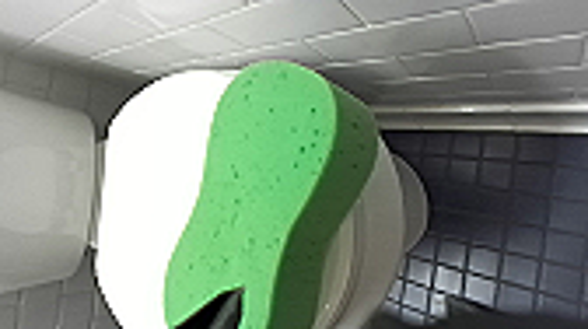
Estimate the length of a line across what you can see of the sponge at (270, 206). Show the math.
Physical size ≈ 10.9 cm
Endpoints: (200, 185), (338, 227)
Size in pixels = sqrt((338 - 200)^2 + (227 - 185)^2) = 144 px
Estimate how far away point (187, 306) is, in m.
0.24
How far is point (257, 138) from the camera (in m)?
0.21
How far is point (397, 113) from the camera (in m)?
0.59
